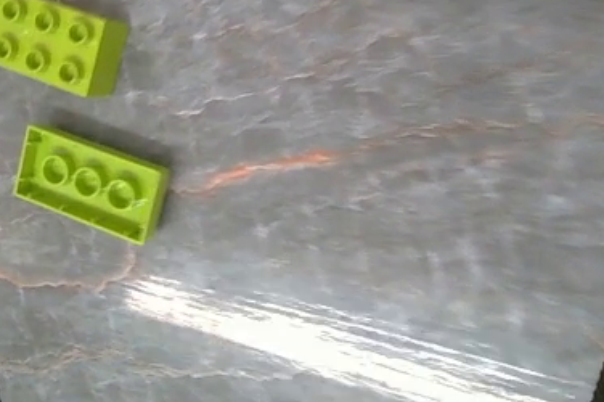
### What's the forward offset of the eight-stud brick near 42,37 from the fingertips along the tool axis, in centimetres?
Looks like 17.5 cm.

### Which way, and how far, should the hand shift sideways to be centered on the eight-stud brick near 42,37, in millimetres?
100 mm left.

